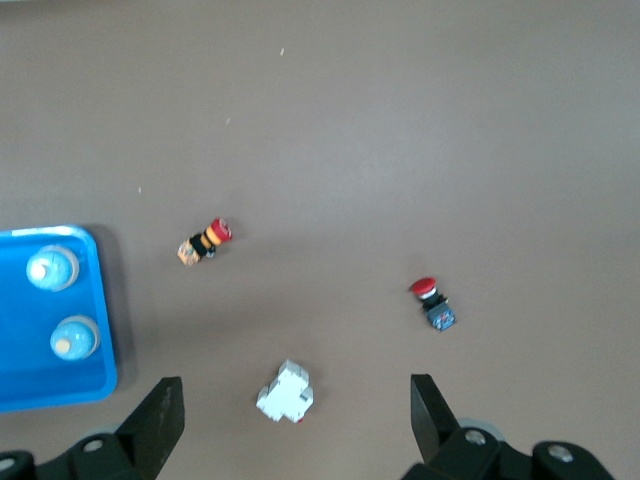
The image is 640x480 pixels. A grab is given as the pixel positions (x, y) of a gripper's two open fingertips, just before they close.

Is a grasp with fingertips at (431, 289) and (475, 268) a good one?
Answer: No

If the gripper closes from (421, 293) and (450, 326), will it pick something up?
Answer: No

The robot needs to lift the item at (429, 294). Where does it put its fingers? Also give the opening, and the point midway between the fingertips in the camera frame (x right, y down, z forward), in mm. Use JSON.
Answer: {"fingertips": [[416, 311], [448, 293]], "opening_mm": 57, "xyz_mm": [170, 94, 598]}

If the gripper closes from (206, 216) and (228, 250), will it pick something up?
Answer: Yes

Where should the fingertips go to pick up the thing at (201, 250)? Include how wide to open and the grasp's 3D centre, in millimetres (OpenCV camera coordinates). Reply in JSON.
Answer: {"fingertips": [[196, 227], [219, 259]], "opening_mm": 58, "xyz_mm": [-171, 2, 577]}

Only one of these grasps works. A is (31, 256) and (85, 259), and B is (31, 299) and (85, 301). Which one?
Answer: A

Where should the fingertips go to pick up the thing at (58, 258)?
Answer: [[57, 240], [61, 295]]

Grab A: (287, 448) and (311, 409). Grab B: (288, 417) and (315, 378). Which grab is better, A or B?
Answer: B

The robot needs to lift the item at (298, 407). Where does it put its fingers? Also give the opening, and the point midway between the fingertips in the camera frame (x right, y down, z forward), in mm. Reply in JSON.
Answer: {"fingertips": [[264, 378], [311, 409]], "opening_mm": 90, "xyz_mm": [-54, 239, 605]}

